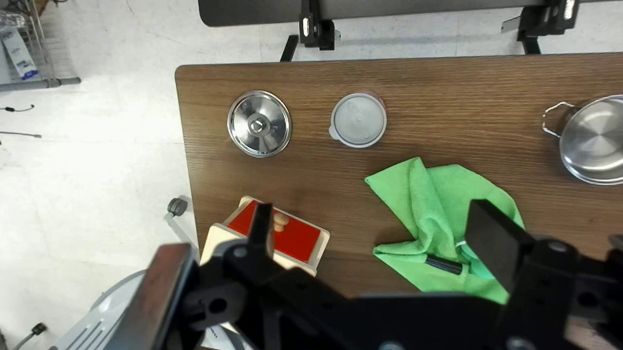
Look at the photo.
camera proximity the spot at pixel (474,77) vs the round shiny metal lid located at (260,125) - the spot at pixel (474,77)
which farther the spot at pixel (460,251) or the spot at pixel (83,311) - the spot at pixel (83,311)
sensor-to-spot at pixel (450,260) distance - 51.0 cm
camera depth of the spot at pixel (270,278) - 9.6 cm
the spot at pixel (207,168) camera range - 58.2 cm
